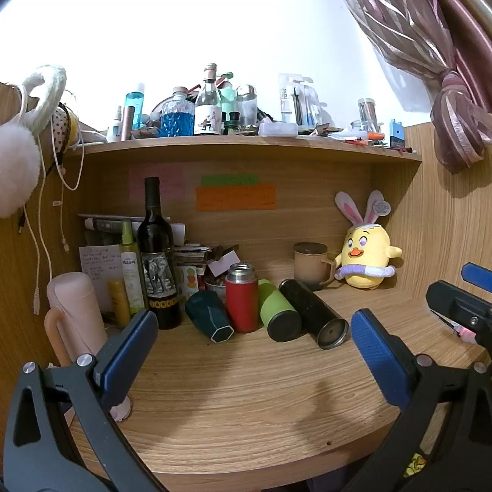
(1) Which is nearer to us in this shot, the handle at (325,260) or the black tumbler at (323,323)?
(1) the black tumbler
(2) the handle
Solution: 1
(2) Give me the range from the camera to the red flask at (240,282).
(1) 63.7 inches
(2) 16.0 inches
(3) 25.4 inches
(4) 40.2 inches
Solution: 2
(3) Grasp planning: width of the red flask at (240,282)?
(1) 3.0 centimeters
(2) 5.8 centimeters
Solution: 2
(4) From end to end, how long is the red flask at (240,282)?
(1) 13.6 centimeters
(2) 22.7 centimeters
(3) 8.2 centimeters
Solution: 1
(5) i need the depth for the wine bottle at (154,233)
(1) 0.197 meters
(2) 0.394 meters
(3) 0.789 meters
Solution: 2
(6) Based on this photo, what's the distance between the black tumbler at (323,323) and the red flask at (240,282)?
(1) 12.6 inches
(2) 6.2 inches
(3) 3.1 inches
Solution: 2
